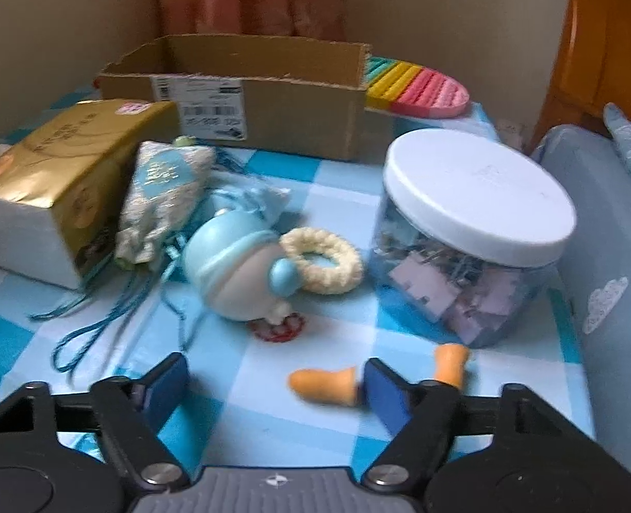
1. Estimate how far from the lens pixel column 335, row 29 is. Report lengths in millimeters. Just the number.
929
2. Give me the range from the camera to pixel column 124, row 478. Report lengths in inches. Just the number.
2.0
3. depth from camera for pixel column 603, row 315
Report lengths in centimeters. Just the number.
52.3
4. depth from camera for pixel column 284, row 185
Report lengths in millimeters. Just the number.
265
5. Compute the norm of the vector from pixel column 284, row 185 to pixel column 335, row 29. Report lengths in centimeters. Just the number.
88.5
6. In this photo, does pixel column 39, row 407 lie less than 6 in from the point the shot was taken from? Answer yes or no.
yes
